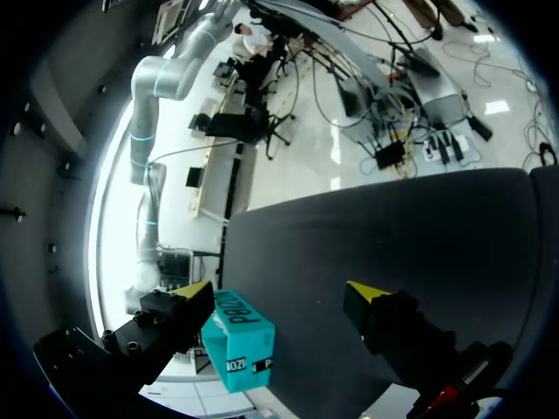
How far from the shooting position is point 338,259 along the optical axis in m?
0.371

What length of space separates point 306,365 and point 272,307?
22.4 cm

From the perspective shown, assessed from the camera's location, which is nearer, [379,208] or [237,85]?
[379,208]

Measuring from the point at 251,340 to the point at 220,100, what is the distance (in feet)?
13.512

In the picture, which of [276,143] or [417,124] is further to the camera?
[276,143]

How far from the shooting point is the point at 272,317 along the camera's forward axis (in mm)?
529

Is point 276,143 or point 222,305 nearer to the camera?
point 222,305

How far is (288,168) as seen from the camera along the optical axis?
6.548ft

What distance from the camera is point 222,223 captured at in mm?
3169

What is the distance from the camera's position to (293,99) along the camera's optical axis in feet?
7.154

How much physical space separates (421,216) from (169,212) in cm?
315.8

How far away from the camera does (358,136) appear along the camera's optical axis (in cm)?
96.7

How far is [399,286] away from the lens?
0.807ft

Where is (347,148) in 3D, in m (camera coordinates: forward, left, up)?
(1.333, -0.532, 0.519)

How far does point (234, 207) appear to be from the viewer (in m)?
3.290

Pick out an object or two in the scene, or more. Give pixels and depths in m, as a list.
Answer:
- distant teal shoebox [240, 340]: 0.430 m

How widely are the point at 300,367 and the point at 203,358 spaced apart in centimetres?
376.7

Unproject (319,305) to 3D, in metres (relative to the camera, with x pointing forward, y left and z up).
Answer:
(0.386, -0.091, -0.212)
